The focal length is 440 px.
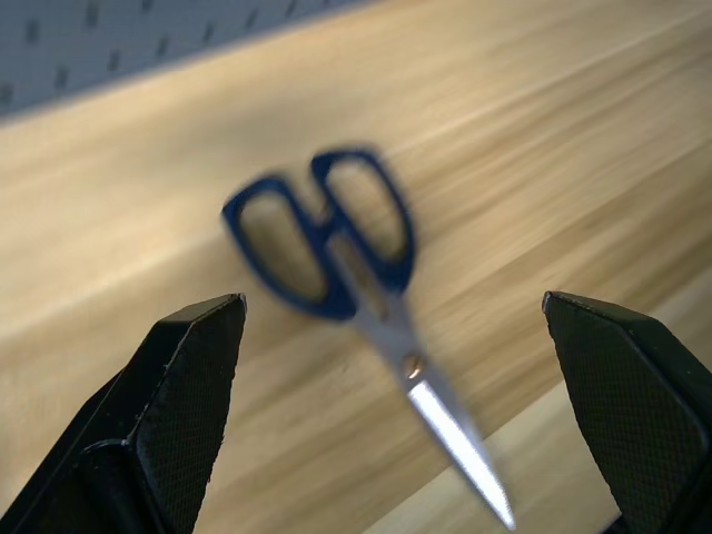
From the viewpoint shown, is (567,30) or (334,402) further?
(567,30)

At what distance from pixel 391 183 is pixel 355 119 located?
4.2 centimetres

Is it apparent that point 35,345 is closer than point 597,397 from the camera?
No

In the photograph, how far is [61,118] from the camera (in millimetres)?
213

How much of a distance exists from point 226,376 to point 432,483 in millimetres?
119

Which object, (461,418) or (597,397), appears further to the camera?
(461,418)

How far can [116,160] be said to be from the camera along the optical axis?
0.207m

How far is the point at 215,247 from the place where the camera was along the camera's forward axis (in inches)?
7.72

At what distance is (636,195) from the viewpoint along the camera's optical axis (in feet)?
0.785

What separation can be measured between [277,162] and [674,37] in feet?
0.944

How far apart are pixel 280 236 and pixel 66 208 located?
9.6 centimetres

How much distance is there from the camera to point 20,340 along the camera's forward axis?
0.173m

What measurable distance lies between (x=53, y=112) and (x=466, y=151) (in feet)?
0.685

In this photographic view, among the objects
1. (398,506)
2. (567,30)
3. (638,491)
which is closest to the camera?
(638,491)

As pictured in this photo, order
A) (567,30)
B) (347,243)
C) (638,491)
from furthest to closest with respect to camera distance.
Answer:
(567,30) > (347,243) > (638,491)

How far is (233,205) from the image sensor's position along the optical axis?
0.200 m

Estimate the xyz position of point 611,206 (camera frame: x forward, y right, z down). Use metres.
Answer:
(0.234, 0.137, -0.033)

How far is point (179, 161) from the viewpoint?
210mm

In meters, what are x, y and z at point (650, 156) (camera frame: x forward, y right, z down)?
(0.251, 0.170, -0.065)

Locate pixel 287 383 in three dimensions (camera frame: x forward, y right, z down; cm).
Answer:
(17.9, -2.8, 4.7)

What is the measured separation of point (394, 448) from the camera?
17.6 cm

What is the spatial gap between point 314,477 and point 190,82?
201 millimetres

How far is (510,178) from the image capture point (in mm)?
232
